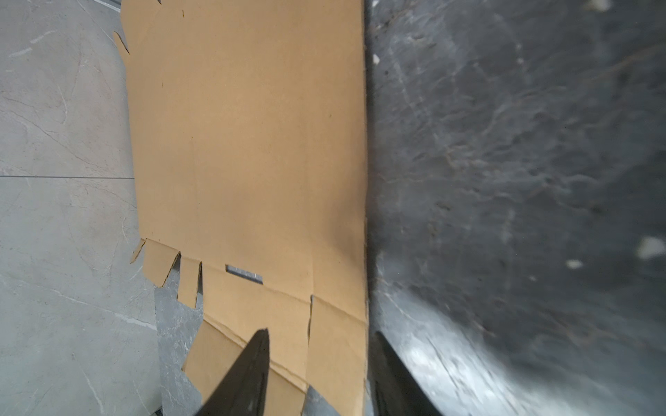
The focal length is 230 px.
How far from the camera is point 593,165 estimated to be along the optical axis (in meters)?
0.073

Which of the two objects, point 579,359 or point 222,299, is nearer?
point 579,359

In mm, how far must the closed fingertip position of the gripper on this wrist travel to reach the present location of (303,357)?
76

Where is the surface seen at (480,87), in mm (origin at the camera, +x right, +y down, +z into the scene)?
(62, -43, 89)

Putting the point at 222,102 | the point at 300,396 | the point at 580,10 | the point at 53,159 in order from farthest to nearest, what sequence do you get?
the point at 53,159 > the point at 222,102 > the point at 300,396 > the point at 580,10

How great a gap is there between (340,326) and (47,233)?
0.469 m

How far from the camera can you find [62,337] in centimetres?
36.6

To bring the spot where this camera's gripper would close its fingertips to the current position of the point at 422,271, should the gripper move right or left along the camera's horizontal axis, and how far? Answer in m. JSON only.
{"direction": "right", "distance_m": 0.049}

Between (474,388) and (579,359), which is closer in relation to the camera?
(579,359)

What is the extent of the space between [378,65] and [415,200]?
2.53 inches

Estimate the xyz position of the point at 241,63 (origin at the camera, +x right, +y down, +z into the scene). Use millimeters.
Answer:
(-58, -103, 177)

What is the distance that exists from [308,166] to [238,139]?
0.078 meters

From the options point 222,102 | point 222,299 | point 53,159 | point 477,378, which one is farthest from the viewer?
point 53,159

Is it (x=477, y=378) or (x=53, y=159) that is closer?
(x=477, y=378)

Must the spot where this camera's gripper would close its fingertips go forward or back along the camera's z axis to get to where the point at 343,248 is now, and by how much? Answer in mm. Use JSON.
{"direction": "forward", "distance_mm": 35}

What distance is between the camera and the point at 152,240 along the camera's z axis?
0.351 meters

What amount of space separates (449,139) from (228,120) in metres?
0.168

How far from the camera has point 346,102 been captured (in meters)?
0.122

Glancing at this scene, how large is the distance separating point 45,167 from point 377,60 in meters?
0.489

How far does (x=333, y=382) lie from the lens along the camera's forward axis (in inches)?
5.18

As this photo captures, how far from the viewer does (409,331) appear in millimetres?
114

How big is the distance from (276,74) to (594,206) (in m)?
0.162

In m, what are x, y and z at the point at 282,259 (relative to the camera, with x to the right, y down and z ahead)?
(-0.025, 0.034, 0.165)

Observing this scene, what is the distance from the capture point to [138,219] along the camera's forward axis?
0.395m

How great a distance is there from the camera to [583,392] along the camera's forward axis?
0.078 meters

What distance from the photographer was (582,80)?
73 millimetres

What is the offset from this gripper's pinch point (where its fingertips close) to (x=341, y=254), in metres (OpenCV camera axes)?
(0.014, -0.026, 0.036)
